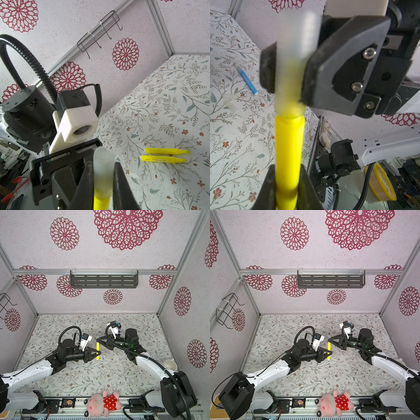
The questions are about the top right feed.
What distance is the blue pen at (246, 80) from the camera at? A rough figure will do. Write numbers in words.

three hundred sixty-six millimetres

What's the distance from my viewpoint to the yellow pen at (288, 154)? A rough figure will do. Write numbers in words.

sixty millimetres

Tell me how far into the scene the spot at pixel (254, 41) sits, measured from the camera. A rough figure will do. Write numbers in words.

six hundred five millimetres

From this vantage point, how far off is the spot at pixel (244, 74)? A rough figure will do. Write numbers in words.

three hundred sixty-seven millimetres

